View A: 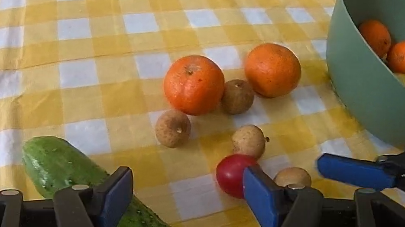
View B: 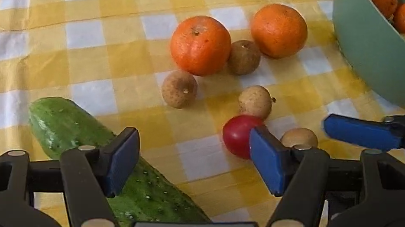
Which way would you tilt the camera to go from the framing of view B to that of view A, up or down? up
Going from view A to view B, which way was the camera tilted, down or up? down
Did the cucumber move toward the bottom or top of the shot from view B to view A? bottom
